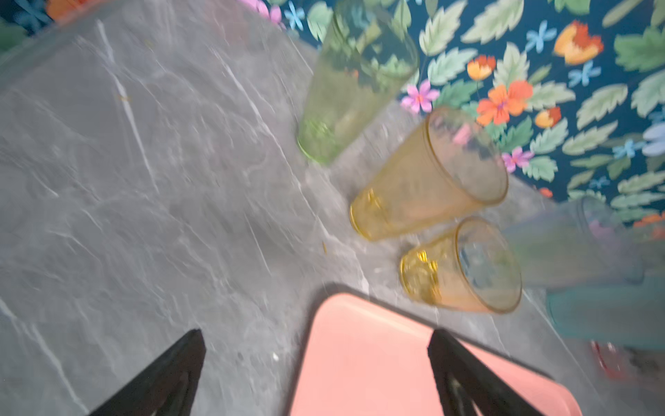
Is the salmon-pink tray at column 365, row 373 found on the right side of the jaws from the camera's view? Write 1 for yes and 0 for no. 1
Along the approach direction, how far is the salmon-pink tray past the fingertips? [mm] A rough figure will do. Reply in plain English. 74 mm forward.
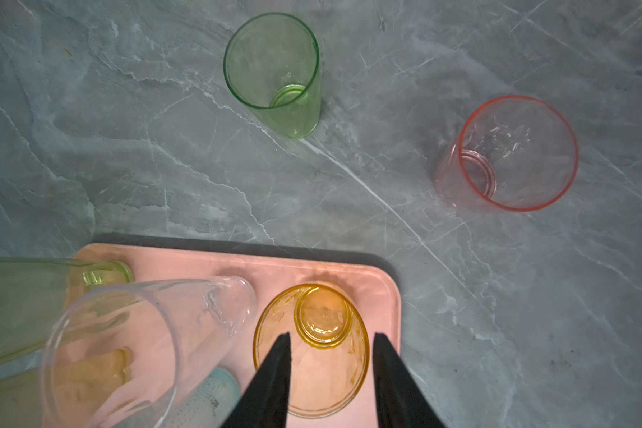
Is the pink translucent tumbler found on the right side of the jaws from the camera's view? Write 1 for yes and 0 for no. 1
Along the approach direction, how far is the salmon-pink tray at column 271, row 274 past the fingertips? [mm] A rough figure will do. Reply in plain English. 149 mm forward.
